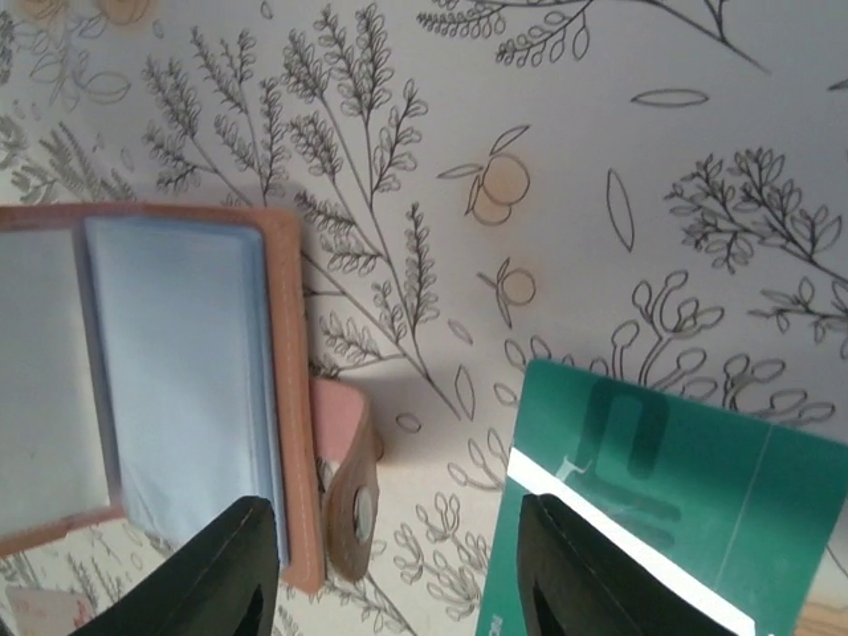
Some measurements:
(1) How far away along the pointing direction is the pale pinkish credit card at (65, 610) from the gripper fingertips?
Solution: 98 mm
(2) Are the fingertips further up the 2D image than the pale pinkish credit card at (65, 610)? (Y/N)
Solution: Y
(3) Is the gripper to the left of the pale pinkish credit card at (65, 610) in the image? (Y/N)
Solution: N
